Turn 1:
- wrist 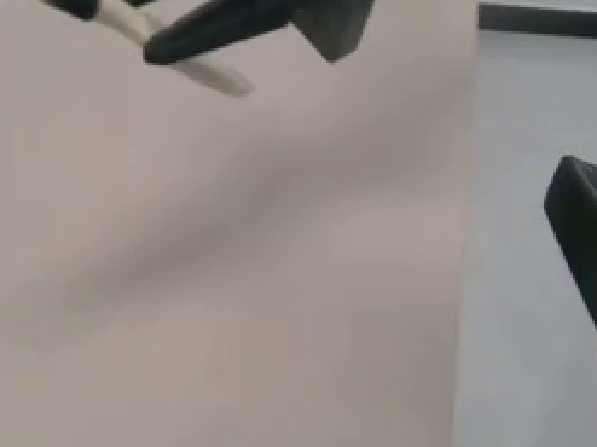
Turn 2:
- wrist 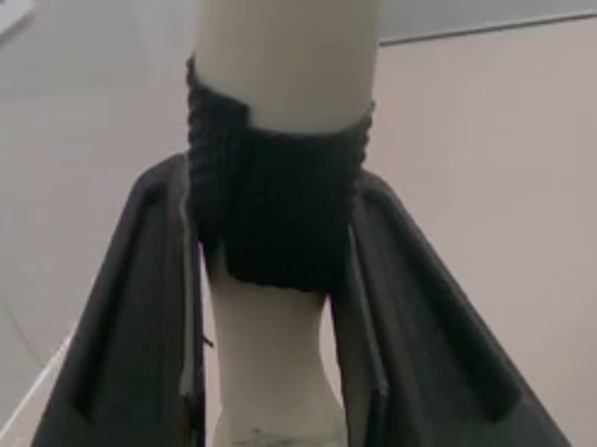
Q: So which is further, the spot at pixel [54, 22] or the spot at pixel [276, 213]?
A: spot at pixel [54, 22]
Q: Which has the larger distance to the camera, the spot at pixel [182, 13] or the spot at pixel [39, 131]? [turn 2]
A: spot at pixel [182, 13]
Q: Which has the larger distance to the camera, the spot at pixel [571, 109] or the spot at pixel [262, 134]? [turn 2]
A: spot at pixel [571, 109]
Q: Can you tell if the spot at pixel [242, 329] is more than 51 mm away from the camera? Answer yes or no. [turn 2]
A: Yes.
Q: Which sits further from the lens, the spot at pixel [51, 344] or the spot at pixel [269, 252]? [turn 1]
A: spot at pixel [269, 252]
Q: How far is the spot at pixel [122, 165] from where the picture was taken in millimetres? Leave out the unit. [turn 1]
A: 662
